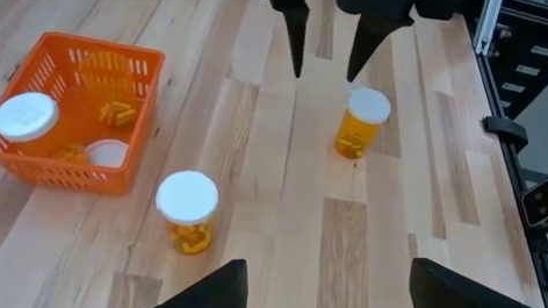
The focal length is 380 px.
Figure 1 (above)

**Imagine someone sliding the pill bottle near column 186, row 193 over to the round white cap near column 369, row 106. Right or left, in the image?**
right

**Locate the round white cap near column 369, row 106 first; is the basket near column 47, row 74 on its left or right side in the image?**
left

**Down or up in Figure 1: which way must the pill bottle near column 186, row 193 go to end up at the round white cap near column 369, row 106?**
up

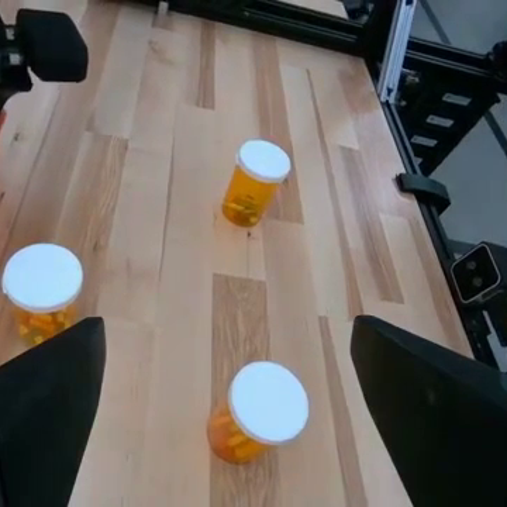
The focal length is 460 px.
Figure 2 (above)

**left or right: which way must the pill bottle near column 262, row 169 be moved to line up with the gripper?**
left

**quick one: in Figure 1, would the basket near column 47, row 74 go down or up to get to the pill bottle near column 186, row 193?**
down

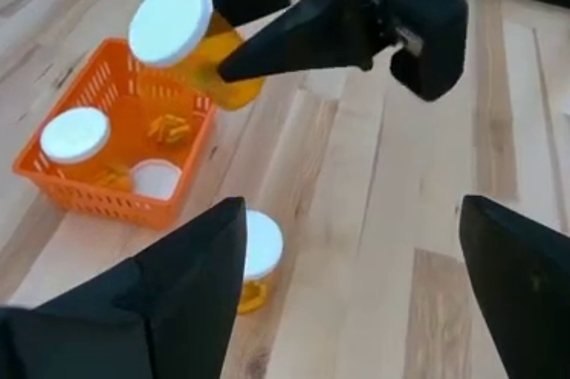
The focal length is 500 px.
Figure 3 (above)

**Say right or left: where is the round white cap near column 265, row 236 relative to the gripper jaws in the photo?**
left

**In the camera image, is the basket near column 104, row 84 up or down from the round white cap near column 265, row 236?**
up

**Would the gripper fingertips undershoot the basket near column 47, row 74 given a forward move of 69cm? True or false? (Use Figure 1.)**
false

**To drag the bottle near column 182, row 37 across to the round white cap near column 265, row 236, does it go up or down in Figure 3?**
down

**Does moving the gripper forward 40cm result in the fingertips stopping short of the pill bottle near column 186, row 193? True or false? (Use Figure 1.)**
false

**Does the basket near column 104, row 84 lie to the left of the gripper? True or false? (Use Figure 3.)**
true

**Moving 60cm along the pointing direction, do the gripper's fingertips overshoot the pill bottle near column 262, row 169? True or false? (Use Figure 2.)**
true

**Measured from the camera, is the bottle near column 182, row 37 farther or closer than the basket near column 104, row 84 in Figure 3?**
closer

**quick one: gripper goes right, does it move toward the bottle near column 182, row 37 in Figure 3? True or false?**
false

